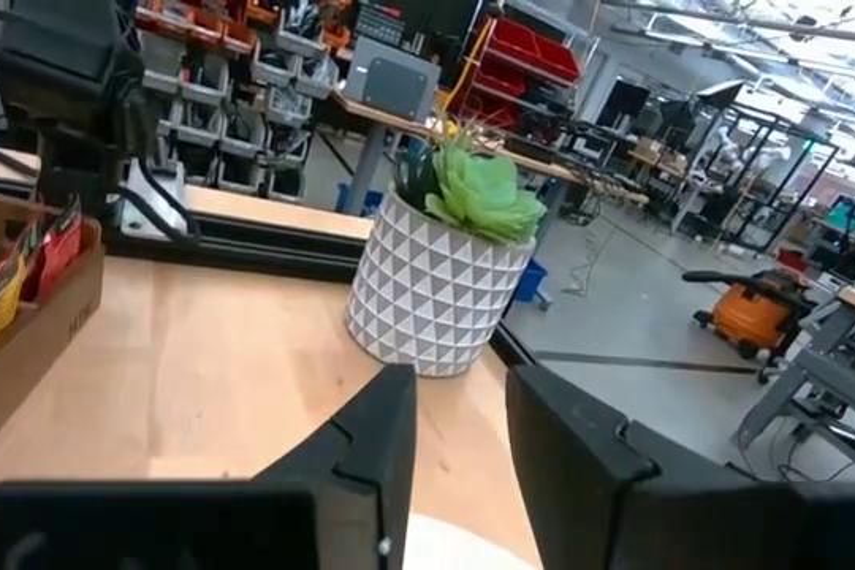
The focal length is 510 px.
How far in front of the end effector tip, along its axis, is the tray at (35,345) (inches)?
5.6 in

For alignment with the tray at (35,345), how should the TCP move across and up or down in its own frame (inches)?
8.2 in to the left, 2.6 in down

